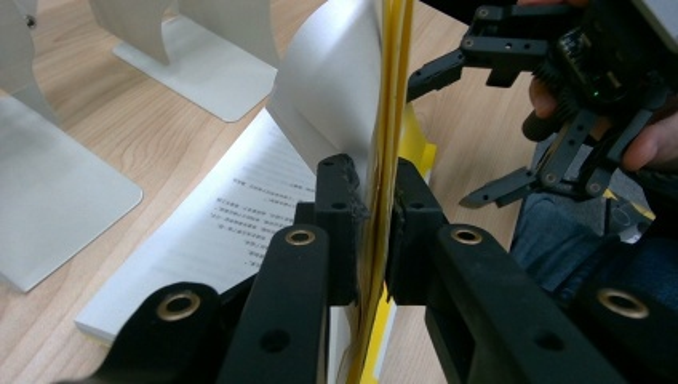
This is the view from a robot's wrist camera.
Q: camera to the point at column 123, row 116 distance pls
A: Approx. 26.8 centimetres.
Q: Determine whether the point at column 283, row 194 is positioned farther from the camera than the point at column 426, row 20.
A: No.
Q: Please estimate how far the point at column 63, row 175 lies from the point at column 608, row 250.
A: Approx. 48.4 centimetres.
Q: Along the viewing direction, how far away is the point at column 608, row 250?
A: Approx. 35.5 centimetres.
Q: The point at column 506, row 18 is it farther from camera than the point at column 242, row 186?
A: No.
Q: I'm checking: the point at column 63, row 175 further than 10 centimetres from the camera?
A: Yes.
